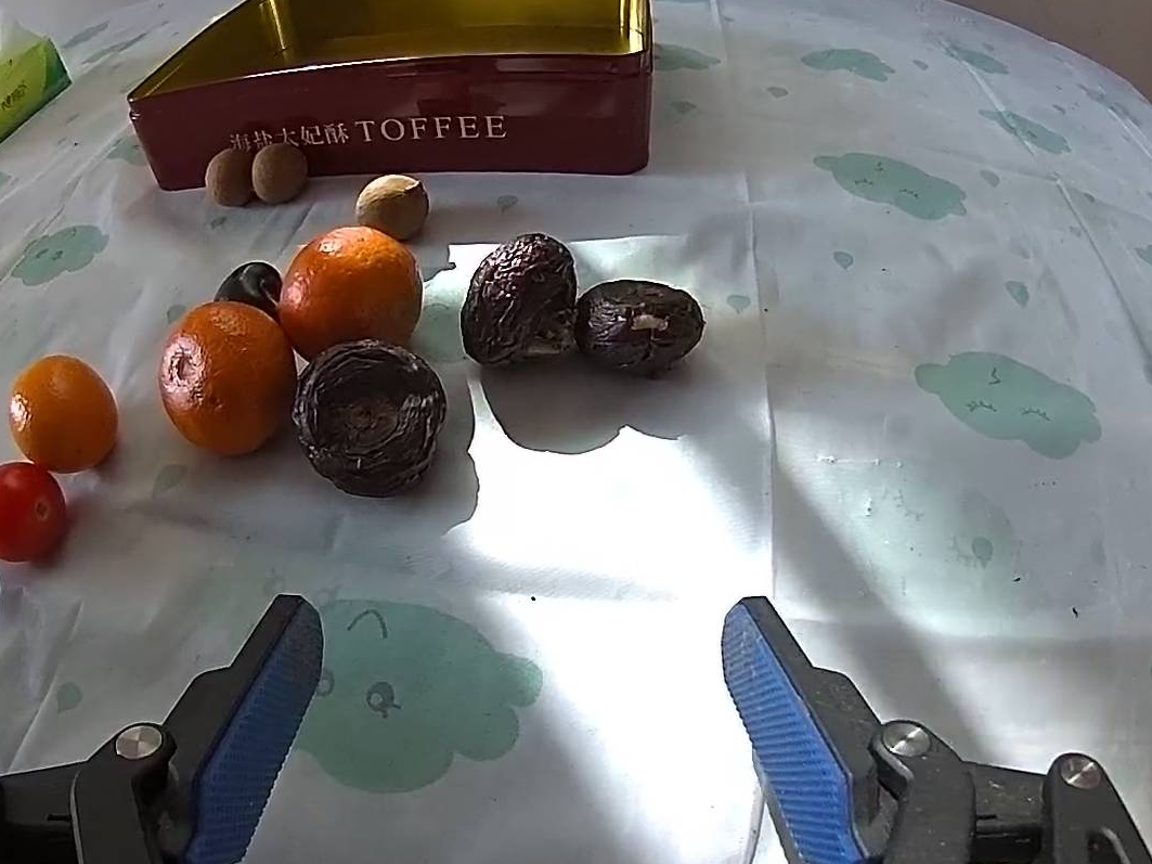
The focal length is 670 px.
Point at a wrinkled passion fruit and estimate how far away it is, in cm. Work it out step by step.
Position in the image: (516, 313)
Endpoints: (519, 236), (519, 360)
Size in the image = 360 - 236 = 124 px
Actual size ~ 3.2 cm
Distance from the camera = focal length * actual size / size in the image = 670 * 3.2 / 124 = 17.3 cm
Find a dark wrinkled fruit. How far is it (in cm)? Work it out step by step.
Position in the image: (372, 411)
Endpoints: (343, 490), (389, 345)
Size in the image = sqrt((389 - 343)**2 + (490 - 345)**2) = 152 px
Actual size ~ 3.7 cm
Distance from the camera = focal length * actual size / size in the image = 670 * 3.7 / 152 = 16.3 cm
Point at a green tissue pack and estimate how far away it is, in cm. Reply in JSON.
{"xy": [11, 73], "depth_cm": 36.1}
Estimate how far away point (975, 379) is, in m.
0.178
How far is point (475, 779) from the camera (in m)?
0.124
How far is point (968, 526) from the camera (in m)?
0.148
